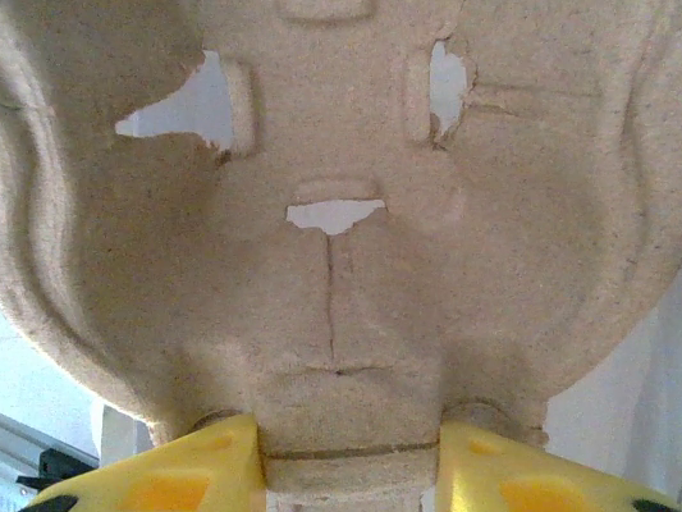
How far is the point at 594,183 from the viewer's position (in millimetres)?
75

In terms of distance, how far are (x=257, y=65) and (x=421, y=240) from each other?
43 millimetres

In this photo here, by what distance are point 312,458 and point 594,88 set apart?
0.073 metres

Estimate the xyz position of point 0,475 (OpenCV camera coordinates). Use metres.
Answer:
(-0.393, 0.254, 0.575)

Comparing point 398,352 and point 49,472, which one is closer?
point 398,352

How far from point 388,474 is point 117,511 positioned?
0.043 meters

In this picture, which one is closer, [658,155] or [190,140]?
[658,155]

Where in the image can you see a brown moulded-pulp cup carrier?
(348,213)

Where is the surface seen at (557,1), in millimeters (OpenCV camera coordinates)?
(31, -36, 71)

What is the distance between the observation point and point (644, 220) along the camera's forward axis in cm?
7.2

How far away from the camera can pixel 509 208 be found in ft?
0.286

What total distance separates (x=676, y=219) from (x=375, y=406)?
53 millimetres

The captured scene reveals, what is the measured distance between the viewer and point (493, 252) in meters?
0.089

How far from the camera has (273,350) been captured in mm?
83

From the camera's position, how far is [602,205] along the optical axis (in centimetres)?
7.5

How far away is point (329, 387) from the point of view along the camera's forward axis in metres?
0.082

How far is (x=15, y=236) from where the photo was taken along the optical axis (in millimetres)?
71

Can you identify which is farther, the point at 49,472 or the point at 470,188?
the point at 49,472
